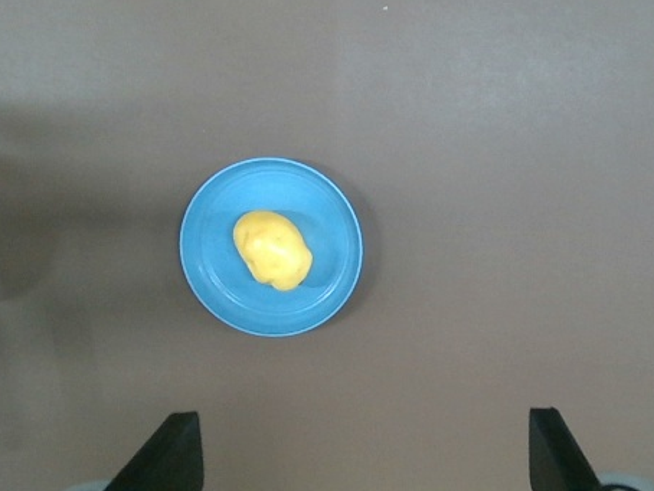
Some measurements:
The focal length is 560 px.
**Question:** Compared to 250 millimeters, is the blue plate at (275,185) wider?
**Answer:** no

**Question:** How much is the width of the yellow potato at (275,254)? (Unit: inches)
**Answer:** 2.6 inches

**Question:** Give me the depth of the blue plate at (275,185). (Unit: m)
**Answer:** 0.608 meters

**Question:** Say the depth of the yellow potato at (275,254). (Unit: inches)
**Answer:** 22.5 inches

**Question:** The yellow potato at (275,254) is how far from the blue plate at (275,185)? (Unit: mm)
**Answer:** 82 millimeters

